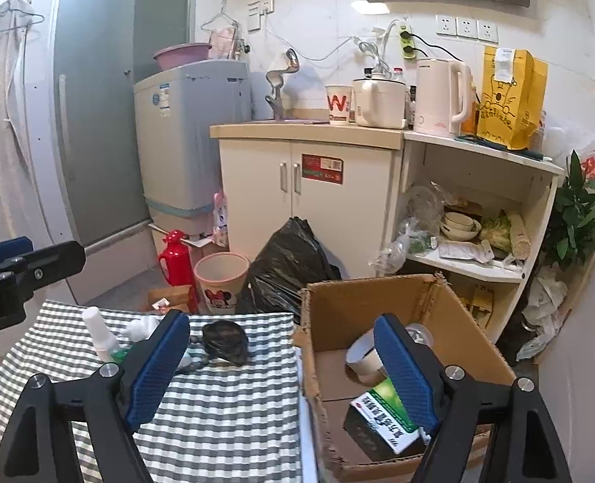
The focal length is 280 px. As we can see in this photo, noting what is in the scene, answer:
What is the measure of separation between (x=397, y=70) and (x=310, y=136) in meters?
0.416

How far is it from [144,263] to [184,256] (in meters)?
0.538

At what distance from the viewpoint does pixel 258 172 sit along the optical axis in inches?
39.04

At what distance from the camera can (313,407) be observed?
249 mm

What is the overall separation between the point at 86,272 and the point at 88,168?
548 millimetres

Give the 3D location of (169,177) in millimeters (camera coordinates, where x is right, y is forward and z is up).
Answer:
(-571, 1140, 287)

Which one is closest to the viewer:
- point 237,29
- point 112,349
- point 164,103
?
point 112,349

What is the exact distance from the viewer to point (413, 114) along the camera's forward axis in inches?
29.97

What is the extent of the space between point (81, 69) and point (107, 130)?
37.1cm

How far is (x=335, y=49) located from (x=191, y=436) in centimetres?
135.2

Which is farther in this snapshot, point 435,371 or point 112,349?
point 112,349

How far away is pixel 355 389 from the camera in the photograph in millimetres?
386

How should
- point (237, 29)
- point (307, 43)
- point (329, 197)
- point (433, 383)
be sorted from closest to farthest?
point (433, 383)
point (329, 197)
point (307, 43)
point (237, 29)

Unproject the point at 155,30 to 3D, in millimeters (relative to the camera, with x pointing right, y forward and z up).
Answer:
(-795, 1107, 1216)

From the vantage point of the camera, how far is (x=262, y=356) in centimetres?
40.0

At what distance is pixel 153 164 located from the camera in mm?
1181

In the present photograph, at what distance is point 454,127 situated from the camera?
0.674 meters

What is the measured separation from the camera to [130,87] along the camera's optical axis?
1115 millimetres

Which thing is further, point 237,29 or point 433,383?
point 237,29

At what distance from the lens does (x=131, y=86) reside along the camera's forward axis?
1119 millimetres

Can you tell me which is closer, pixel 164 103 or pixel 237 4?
pixel 164 103

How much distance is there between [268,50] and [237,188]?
2.545 ft

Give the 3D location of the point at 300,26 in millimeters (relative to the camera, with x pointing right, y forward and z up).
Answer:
(30, 1038, 1012)
